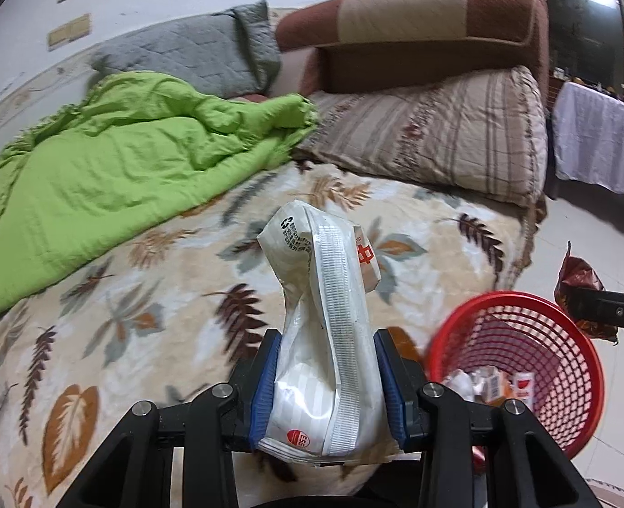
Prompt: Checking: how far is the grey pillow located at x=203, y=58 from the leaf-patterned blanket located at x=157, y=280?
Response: 30.6 in

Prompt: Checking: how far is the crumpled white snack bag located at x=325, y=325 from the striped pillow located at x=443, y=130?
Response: 21.0 in

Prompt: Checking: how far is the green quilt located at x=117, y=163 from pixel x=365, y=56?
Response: 30.5 in

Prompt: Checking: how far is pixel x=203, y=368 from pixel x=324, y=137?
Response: 23.5 in

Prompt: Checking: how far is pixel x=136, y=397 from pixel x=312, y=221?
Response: 10.8 in

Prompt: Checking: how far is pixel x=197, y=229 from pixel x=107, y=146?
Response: 16.2 in

